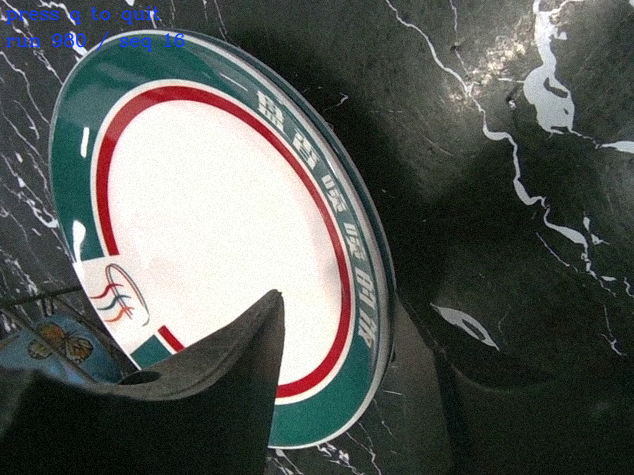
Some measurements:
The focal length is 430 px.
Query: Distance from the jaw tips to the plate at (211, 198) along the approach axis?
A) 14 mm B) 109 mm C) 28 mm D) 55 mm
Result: D
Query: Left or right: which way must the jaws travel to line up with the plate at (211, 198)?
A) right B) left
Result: B
